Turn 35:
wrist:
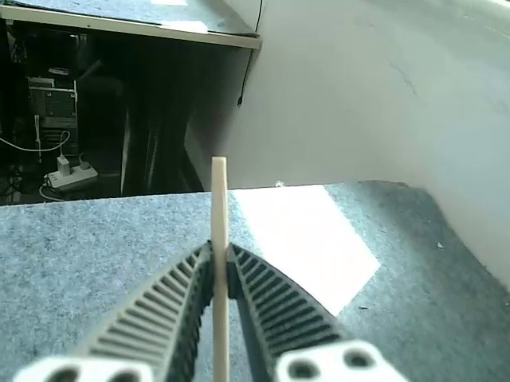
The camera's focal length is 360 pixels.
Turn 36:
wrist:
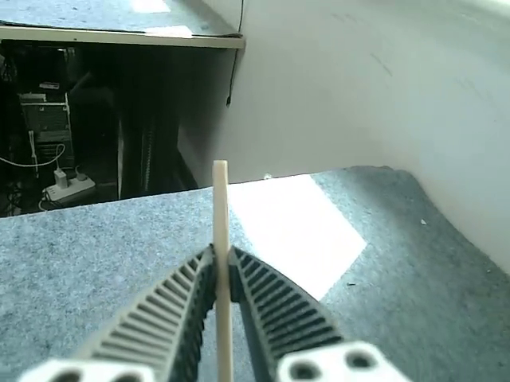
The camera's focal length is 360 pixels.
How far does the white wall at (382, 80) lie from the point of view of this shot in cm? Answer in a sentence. The camera sees the white wall at (382, 80) at a depth of 60.0 cm.
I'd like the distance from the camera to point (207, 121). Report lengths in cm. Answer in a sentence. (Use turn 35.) The depth of point (207, 121) is 125.2 cm.
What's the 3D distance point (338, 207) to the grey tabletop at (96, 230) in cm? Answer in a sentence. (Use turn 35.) distance from point (338, 207) to the grey tabletop at (96, 230) is roughly 28.6 cm
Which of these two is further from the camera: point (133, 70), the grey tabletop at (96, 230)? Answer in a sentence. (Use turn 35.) Out of point (133, 70) and the grey tabletop at (96, 230), the one further from the camera is point (133, 70).
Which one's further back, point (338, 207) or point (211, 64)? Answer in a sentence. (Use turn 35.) Of point (338, 207) and point (211, 64), the camera is farther from point (211, 64).
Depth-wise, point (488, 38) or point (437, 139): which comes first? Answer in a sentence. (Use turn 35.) In the comparison between point (488, 38) and point (437, 139), the closer to the camera is point (488, 38).
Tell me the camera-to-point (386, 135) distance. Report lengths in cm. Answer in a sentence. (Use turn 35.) The depth of point (386, 135) is 61.3 cm.
